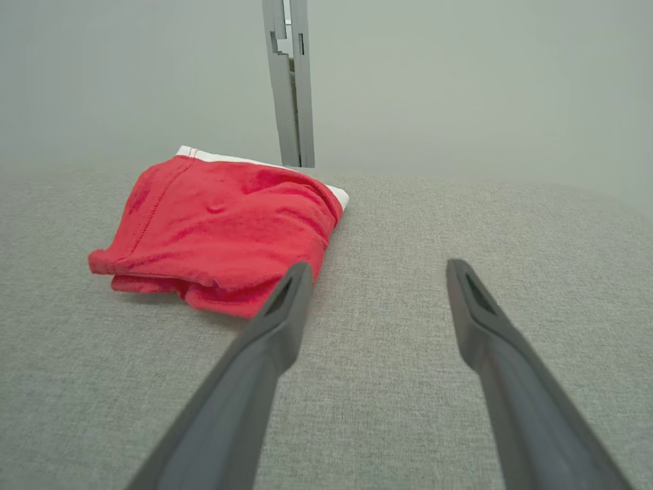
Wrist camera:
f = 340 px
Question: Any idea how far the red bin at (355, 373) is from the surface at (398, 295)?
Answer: The camera can't see the red bin from here.

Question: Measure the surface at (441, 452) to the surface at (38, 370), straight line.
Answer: 9.4 inches.

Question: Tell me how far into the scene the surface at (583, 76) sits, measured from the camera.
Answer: 22.3 inches.

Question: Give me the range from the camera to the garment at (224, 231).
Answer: 10.0 inches.

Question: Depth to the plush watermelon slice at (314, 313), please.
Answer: The camera can't see the plush watermelon slice from here.

